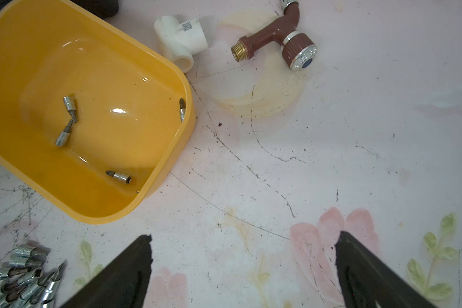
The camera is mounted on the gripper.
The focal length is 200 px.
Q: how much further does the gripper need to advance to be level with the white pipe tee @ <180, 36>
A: Around 19.9 cm forward.
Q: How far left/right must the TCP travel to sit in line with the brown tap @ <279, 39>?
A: 4.7 cm to the right or so.
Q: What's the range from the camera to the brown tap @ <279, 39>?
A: Maybe 25.4 cm.
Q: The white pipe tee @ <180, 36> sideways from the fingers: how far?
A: Maybe 7.7 cm to the left.
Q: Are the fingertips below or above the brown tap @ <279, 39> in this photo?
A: The fingertips appear below the brown tap @ <279, 39> in the photo.
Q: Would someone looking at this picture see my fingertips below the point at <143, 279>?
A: No.
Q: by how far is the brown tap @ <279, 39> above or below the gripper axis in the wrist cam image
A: Roughly 7.3 cm up.
